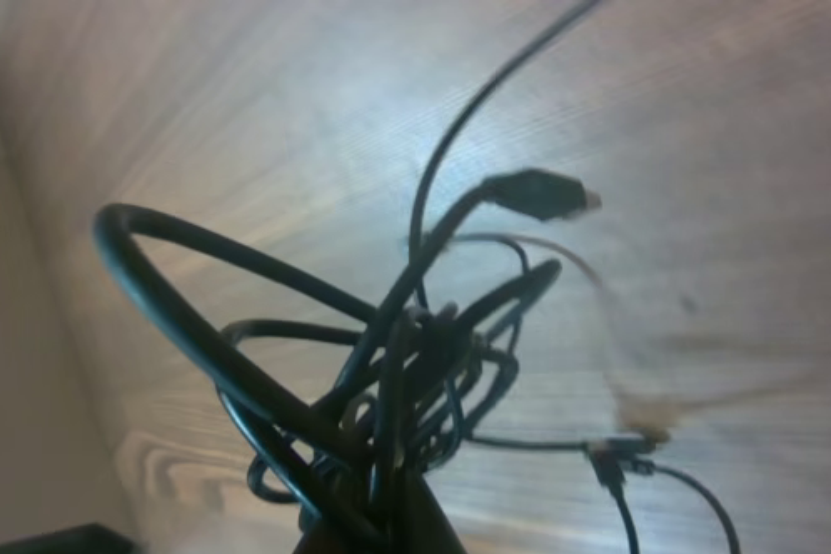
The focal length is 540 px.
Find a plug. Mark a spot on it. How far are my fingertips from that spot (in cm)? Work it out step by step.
Where the fingertips would meet: at (382, 497), depth ≈ 9.5 cm
Plug: at (534, 192), depth ≈ 28.1 cm
Ahead = object depth - fingertip depth = 28.1 - 9.5 = 18.6 cm
Right of the fingertips ≈ 7.9 cm
Down from the fingertips ≈ -9.0 cm
Straight-line distance = sqrt(ahead^2 + right^2 + down^2) = sqrt(18.6^2 + 7.9^2 + (-9.0)^2) = 22.1 cm
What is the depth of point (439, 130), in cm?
30.9
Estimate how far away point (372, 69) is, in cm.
33.0
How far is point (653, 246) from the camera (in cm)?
25.0
